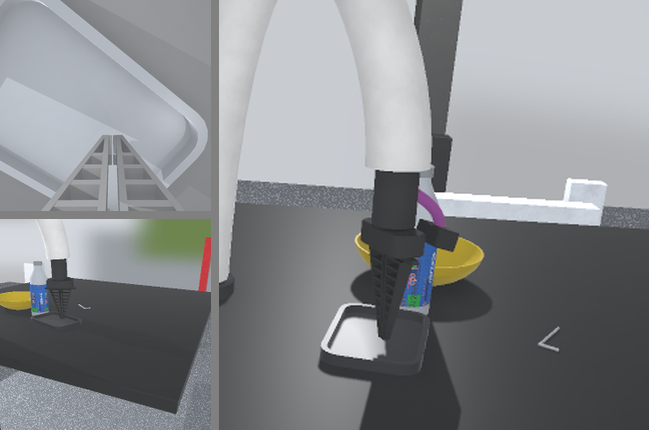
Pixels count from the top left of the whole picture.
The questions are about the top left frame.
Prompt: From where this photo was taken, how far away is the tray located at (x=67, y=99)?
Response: 12.3 centimetres

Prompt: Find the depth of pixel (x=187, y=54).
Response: 11.8 centimetres

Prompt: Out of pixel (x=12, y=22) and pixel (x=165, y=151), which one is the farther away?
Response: pixel (x=165, y=151)

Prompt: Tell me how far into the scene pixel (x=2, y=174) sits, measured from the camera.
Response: 14.3 centimetres

